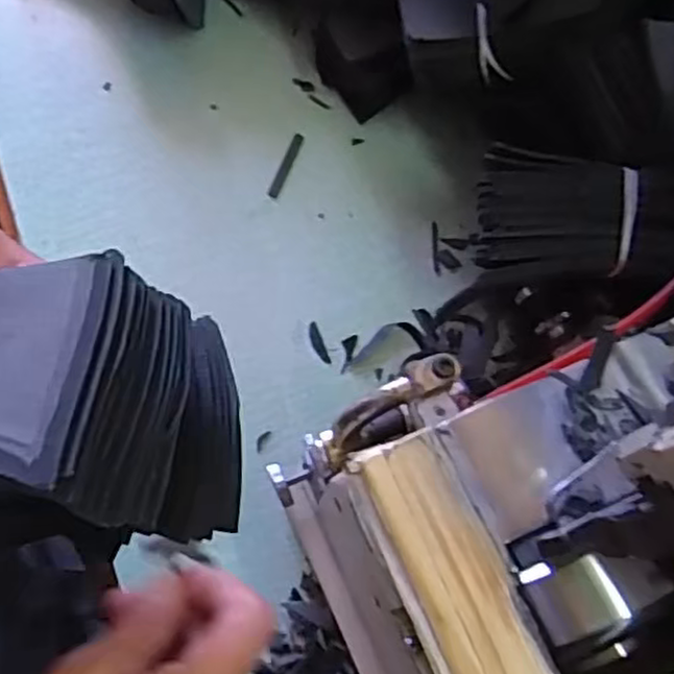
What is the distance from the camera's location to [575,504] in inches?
11.65

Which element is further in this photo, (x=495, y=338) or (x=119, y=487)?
(x=495, y=338)

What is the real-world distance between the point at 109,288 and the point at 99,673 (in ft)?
0.482

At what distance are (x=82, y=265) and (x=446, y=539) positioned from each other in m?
0.176

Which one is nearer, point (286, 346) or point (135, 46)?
point (286, 346)

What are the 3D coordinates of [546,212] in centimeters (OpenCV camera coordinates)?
(11.1, -6.6, 40.5)

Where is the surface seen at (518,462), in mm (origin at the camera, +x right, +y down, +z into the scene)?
(74, 52, 312)

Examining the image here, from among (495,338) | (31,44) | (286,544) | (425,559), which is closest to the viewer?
(425,559)

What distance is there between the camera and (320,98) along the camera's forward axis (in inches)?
21.43

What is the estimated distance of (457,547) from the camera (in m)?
0.300

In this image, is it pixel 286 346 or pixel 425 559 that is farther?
pixel 286 346

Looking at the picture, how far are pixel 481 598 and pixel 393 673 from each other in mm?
132

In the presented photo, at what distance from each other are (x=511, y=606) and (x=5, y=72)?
48.4 centimetres

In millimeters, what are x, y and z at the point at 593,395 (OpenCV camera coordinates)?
(110, 25, 329)

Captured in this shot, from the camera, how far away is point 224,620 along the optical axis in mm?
301

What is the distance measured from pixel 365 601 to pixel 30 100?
404 millimetres

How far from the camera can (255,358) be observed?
1.528 feet

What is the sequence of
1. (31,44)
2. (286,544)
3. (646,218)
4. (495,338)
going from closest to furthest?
(646,218)
(286,544)
(495,338)
(31,44)

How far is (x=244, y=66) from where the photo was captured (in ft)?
1.820

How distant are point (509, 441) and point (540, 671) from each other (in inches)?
3.44

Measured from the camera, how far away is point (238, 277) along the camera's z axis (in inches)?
19.20

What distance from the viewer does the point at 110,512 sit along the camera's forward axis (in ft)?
0.667

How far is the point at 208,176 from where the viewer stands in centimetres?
51.3
